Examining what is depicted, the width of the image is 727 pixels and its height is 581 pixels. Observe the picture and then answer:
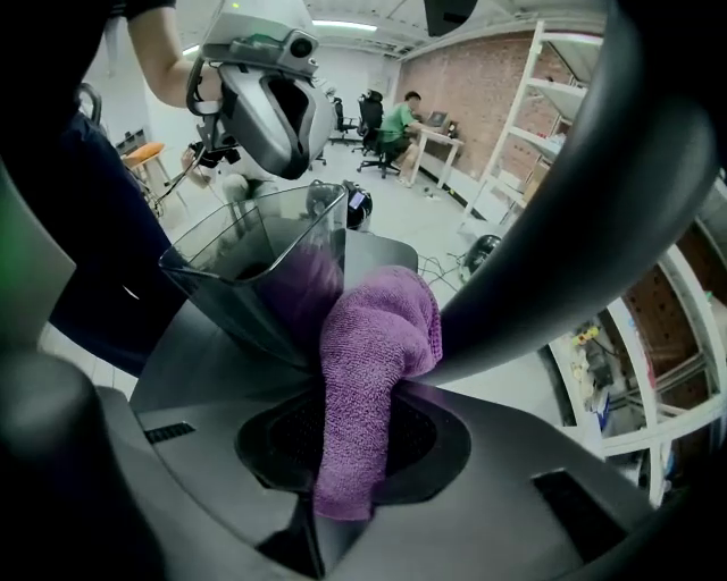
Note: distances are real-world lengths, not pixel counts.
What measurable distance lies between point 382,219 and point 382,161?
1.591 m

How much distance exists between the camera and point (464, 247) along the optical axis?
136.3 centimetres

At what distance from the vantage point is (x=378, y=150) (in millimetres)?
1986

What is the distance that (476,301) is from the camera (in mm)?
77

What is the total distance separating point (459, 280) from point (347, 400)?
1254 millimetres

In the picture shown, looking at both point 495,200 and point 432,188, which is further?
point 432,188

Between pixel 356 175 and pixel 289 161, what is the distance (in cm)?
257.0

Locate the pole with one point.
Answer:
(544, 227)

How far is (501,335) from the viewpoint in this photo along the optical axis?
0.061 m

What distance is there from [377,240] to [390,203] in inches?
66.97

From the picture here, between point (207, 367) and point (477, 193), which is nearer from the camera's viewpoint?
point (207, 367)

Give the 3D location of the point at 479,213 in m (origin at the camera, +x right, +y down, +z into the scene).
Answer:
(1.481, -0.971, 1.768)

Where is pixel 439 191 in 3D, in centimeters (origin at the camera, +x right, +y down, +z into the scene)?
(114.9, -147.7, 216.9)

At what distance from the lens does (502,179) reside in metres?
0.927

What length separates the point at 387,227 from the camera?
1.382m

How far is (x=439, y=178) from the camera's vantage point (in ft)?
7.788

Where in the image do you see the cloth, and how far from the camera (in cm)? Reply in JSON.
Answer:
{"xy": [370, 376], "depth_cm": 7.5}

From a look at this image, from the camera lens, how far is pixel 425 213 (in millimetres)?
1644

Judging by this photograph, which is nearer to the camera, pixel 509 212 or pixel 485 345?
pixel 485 345
